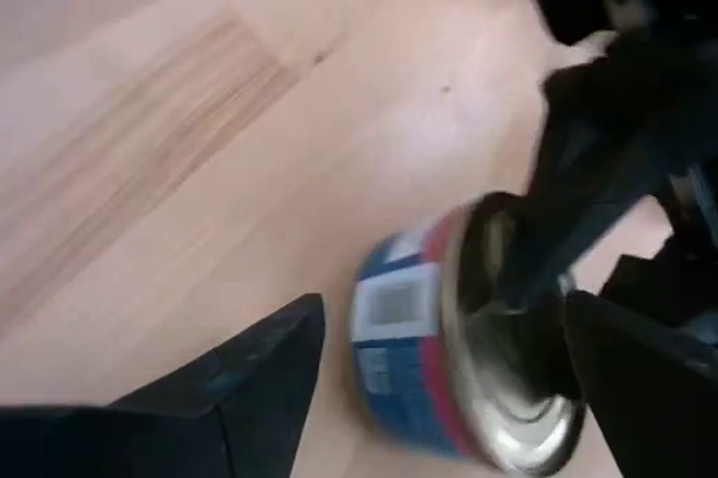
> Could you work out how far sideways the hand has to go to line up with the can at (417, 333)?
left 0.4 cm
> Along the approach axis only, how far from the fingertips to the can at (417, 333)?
1.5 cm
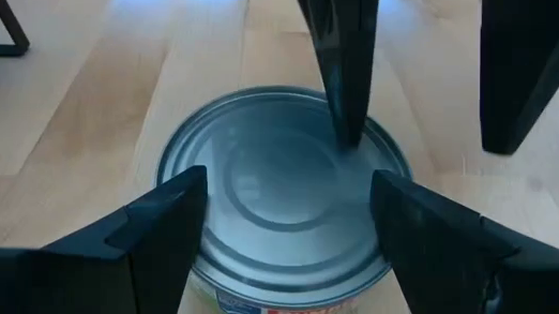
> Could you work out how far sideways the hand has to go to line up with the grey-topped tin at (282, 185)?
left 0.2 cm
